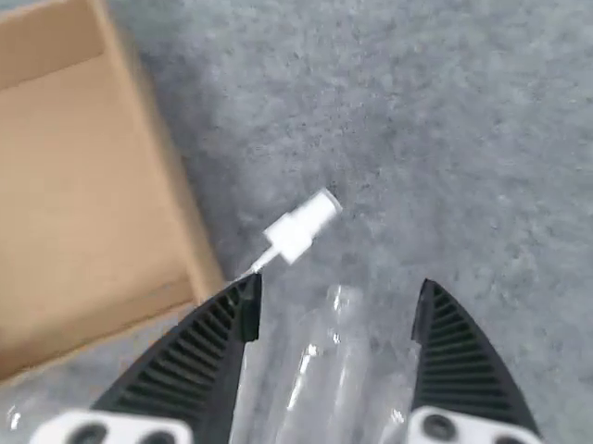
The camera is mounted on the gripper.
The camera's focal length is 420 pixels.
Question: Is the box wall at column 177, row 212 more than 9cm from where the picture was taken? (yes/no)
Answer: yes

Question: Is the point at column 176, row 117 more than 59cm from where the picture was taken? (yes/no)
Answer: no

Question: Is the point at column 366, row 202 more than 60cm from where the picture was taken? (yes/no)
Answer: no

Question: Is the point at column 29, row 195 more than 49cm from where the picture was taken? (yes/no)
Answer: no

